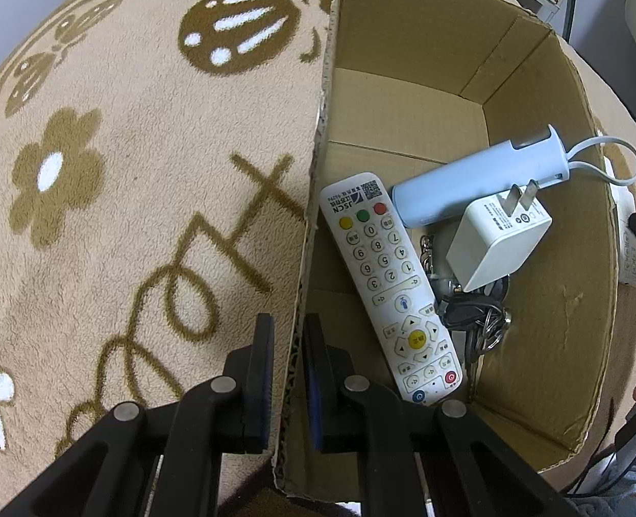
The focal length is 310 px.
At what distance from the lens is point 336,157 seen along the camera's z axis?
0.197 meters

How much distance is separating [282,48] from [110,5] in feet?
0.797

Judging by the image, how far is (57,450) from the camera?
148 mm

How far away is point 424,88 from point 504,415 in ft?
0.785

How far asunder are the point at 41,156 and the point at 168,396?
221 millimetres

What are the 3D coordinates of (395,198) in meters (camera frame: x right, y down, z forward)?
(0.047, -0.035, 0.185)

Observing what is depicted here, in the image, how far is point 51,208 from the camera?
17.3 centimetres

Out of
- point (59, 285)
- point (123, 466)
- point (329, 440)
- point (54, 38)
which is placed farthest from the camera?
point (54, 38)

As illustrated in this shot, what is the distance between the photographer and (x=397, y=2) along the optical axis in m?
0.135

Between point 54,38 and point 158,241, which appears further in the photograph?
point 54,38

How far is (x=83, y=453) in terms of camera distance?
0.151 ft

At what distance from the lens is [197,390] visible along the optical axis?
7.4 centimetres

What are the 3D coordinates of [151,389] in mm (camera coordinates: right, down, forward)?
(-105, 87, 171)

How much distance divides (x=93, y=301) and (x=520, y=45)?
33.4 centimetres

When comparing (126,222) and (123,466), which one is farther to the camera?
(126,222)

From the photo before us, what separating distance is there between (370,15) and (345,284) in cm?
16.9

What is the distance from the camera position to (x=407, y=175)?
19.9 centimetres

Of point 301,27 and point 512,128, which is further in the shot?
point 301,27

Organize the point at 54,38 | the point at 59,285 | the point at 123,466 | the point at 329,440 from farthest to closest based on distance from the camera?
the point at 54,38 > the point at 59,285 > the point at 329,440 > the point at 123,466

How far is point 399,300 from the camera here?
6.80 inches

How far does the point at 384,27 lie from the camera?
0.522 feet

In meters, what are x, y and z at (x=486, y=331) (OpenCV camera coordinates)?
(0.102, 0.044, 0.167)

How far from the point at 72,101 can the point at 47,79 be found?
7.5 cm
